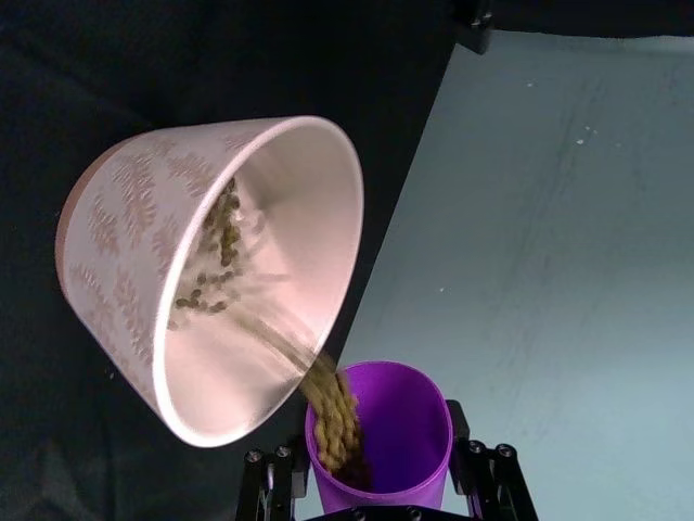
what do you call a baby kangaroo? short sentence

A baby kangaroo is called a joey.

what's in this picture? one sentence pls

A black gripper holds a purple cup while small brownish pieces pour between it and a pale pink patterned container.

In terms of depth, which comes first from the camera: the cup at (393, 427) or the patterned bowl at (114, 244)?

the patterned bowl

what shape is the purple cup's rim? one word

Round

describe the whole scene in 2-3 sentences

A purple cup is held in a black gripper at the bottom of the view, next to a larger pale pink container with a leaf pattern. Small brownish pieces are streaming between the two, blurred by motion. Behind them is a black surface on the left and a plain grey-blue one on the right.

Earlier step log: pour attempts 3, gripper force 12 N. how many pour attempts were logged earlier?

The log shows 3 pour attempts.

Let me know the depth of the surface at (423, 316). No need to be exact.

773 millimetres

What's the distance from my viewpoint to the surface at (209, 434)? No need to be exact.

157 millimetres

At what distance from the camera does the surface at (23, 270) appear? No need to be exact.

155 millimetres

